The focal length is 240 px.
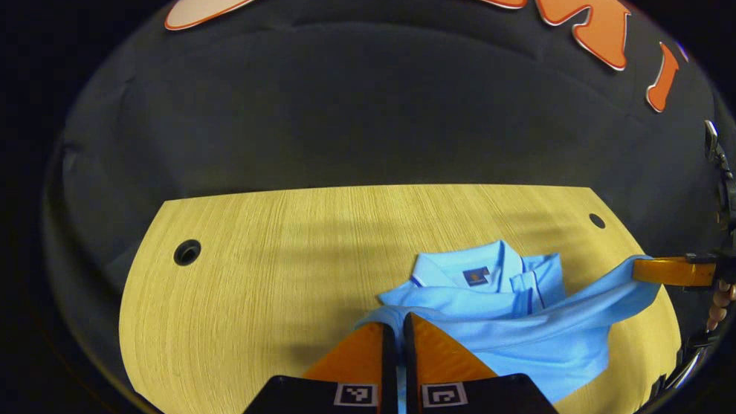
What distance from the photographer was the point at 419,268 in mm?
292

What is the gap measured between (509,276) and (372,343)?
0.26 metres

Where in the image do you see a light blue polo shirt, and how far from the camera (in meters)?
[488, 299], 0.248 meters

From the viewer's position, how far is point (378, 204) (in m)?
0.40

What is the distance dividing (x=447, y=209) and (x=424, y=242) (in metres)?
0.10

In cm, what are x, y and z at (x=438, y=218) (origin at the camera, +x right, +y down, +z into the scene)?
(11.7, 2.0, 38.4)

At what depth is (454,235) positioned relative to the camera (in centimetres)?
35.2

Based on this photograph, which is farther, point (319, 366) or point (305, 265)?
point (305, 265)

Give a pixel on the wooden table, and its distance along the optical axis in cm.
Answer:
(257, 276), 28.8 cm

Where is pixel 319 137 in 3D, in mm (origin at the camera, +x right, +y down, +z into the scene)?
(-72, -113, 326)

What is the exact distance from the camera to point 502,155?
375 mm

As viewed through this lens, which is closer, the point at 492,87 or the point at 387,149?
the point at 492,87

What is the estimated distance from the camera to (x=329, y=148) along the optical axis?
1.131 feet

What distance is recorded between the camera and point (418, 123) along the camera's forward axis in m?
0.32

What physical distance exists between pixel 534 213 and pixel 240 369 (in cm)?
56.4

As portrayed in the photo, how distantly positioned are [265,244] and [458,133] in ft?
1.15

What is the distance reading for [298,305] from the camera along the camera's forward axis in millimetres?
259

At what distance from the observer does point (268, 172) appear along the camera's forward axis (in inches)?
14.48

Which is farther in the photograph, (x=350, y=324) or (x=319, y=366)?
(x=350, y=324)
